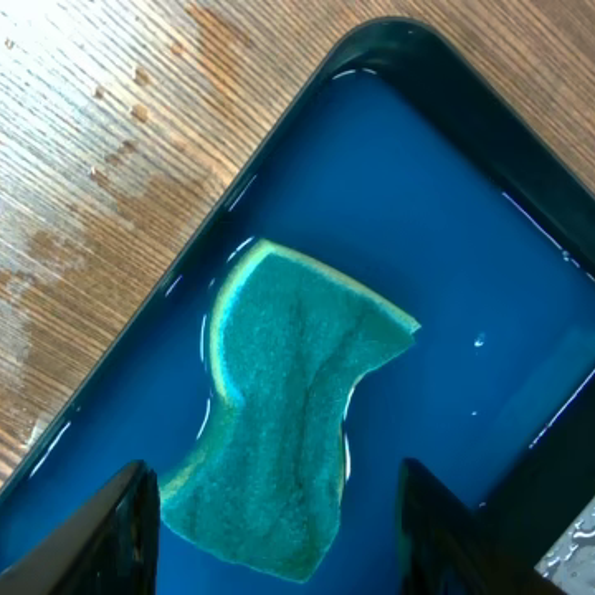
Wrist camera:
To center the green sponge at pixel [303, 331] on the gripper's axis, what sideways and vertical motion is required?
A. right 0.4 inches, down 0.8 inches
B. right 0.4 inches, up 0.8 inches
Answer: A
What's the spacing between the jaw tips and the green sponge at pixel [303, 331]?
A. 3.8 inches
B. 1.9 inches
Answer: A
